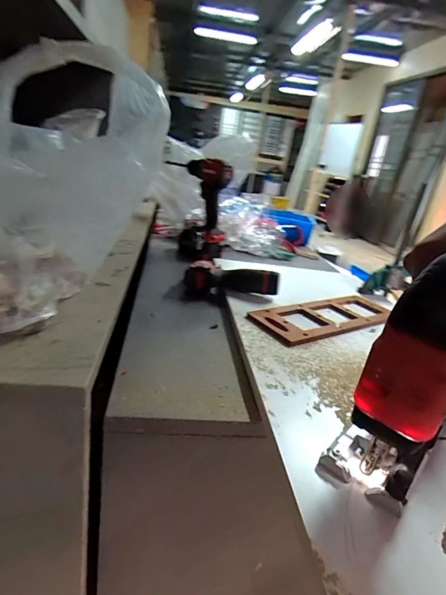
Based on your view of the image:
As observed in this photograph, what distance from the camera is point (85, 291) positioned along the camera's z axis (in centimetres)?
43.6

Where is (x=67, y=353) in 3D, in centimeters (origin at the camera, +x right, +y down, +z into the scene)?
(-13.4, 4.8, 31.3)

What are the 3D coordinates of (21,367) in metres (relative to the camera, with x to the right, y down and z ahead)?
(-0.159, 0.055, 0.287)

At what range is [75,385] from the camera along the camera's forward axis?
278mm

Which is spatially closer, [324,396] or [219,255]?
[324,396]

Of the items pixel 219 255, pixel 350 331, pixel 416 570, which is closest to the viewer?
pixel 416 570

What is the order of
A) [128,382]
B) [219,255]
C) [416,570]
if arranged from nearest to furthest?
[416,570] < [128,382] < [219,255]

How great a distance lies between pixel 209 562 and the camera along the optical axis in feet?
1.72

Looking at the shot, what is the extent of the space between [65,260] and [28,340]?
0.11m

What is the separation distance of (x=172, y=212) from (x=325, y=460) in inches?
39.34

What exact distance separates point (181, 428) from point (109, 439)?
78mm

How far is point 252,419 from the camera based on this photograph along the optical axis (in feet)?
1.37

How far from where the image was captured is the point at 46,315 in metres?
0.34

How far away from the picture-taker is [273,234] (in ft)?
3.63

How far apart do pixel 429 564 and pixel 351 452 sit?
10.2cm

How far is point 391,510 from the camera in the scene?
304 millimetres

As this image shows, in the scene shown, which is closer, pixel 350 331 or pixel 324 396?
pixel 324 396

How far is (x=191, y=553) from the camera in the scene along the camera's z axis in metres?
0.52

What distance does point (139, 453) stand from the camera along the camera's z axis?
1.359ft

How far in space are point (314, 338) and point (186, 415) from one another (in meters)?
0.27

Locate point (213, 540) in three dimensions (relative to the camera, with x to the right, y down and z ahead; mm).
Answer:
(-14, 339, 508)

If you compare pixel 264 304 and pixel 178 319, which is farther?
pixel 264 304

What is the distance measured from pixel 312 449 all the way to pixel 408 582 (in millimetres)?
125
